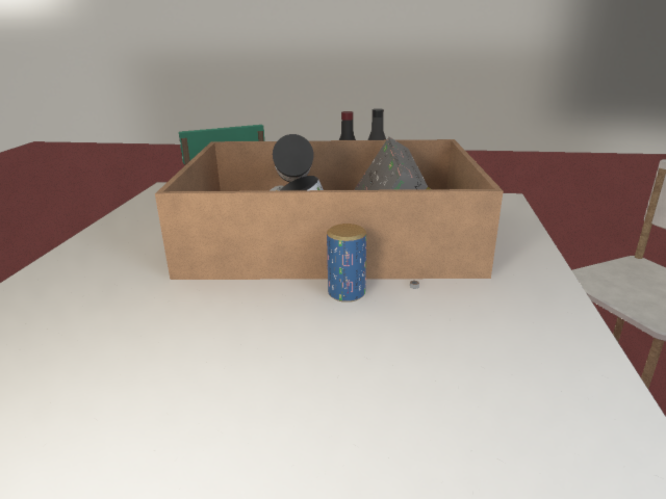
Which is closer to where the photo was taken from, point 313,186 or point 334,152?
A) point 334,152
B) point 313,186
B
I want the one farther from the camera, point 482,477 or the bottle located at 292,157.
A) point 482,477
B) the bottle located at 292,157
B
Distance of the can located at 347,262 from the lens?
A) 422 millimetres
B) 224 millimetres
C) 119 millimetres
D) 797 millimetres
D
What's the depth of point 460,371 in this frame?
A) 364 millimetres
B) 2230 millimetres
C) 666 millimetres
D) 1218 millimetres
C
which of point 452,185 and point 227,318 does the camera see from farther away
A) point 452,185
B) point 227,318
A
